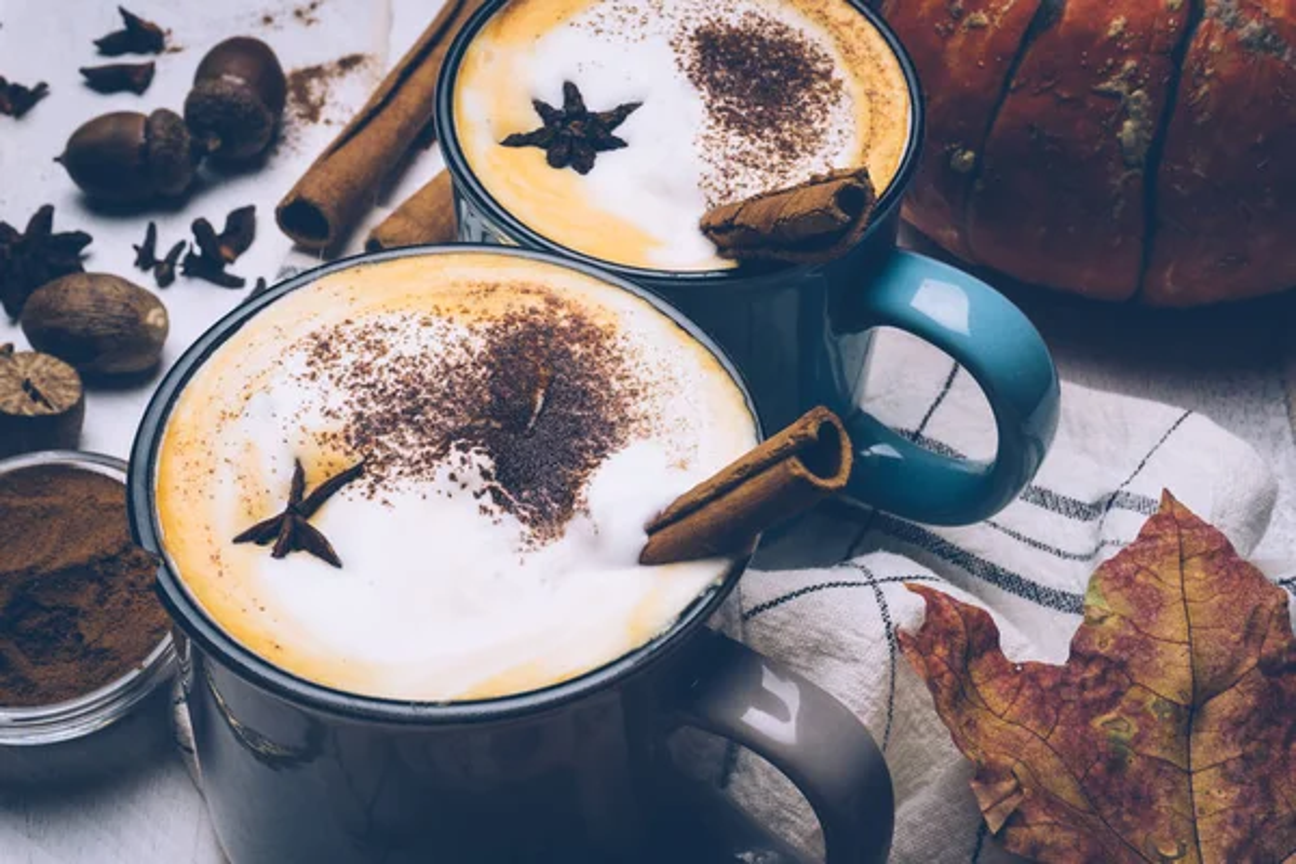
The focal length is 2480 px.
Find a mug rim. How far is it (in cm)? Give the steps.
Location: (374, 703)
Edge pixels: (128, 491), (741, 573)
Span in the image = √((741 − 128)² + (573 − 491)²) = 618 px
Real span ≈ 8.1 cm
Depth = focal length × real span / span in the image = 2480 × 8.1 / 618 = 32.5 cm
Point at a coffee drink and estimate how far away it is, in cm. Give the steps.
Location: (446, 474)
Edge pixels: (160, 517), (752, 430)
Span in the image = √((752 − 160)² + (517 − 430)²) = 598 px
Real span ≈ 8.4 cm
Depth = focal length × real span / span in the image = 2480 × 8.4 / 598 = 34.8 cm
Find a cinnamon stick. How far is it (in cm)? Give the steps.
Location: (754, 493)
Edge pixels: (640, 562), (847, 435)
Span in the image = √((847 − 640)² + (562 − 435)²) = 243 px
Real span ≈ 3.3 cm
Depth = focal length × real span / span in the image = 2480 × 3.3 / 243 = 33.7 cm
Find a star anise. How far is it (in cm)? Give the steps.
Location: (573, 130)
Edge pixels: (502, 143), (638, 109)
Span in the image = √((638 − 502)² + (143 − 109)²) = 140 px
Real span ≈ 2.3 cm
Depth = focal length × real span / span in the image = 2480 × 2.3 / 140 = 40.7 cm
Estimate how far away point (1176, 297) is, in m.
0.497
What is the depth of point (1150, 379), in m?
0.503
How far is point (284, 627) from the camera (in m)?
0.329
